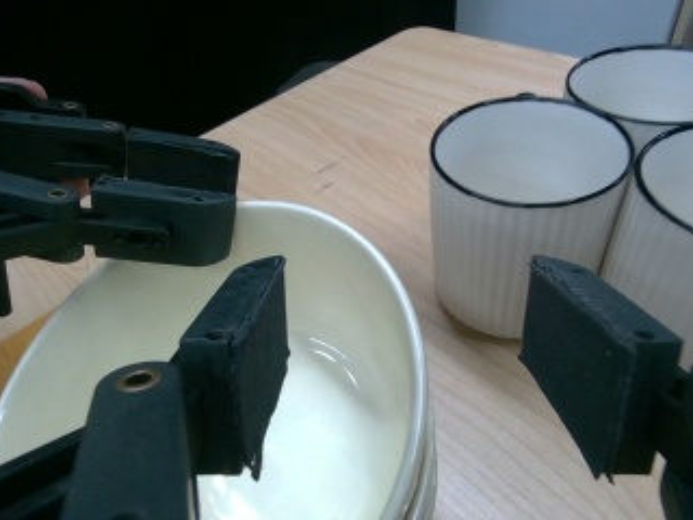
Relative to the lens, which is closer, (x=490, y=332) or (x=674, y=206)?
(x=674, y=206)

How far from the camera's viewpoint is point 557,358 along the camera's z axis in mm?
84

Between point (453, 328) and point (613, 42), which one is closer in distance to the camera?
point (453, 328)

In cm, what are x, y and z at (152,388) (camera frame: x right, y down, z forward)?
(-2.5, 1.7, 6.2)

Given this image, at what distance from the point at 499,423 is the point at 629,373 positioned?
0.16 metres

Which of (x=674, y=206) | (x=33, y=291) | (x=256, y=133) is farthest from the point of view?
(x=256, y=133)

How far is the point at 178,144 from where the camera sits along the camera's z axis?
0.17 metres

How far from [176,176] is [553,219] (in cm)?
14.5

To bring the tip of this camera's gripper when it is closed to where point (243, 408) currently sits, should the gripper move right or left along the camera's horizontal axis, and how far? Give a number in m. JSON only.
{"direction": "left", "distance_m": 0.029}

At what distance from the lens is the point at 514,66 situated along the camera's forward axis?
469 millimetres

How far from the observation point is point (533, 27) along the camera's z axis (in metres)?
1.48

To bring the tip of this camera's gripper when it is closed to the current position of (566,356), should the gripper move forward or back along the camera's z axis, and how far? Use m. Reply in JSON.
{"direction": "back", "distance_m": 0.030}

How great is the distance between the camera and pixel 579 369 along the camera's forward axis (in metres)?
0.08

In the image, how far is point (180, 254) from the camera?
0.15 metres

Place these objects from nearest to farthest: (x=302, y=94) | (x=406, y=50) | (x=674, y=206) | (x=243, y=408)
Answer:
(x=243, y=408) < (x=674, y=206) < (x=302, y=94) < (x=406, y=50)

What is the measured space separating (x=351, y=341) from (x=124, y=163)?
10.9 centimetres

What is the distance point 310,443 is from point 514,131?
18.1 centimetres

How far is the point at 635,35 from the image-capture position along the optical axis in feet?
4.23

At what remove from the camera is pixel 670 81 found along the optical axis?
9.70 inches

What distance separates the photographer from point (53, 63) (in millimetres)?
1067

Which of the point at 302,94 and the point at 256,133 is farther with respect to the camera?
the point at 302,94

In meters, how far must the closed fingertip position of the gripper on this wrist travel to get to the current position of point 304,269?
0.06

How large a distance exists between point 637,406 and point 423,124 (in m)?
0.38

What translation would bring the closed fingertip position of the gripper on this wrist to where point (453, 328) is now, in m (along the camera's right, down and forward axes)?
(0.046, 0.031, 0.145)

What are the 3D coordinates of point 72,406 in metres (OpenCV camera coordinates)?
(-0.085, 0.045, 0.149)

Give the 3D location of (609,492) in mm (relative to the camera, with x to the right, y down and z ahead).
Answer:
(108, 96, 187)

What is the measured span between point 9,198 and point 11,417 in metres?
0.06
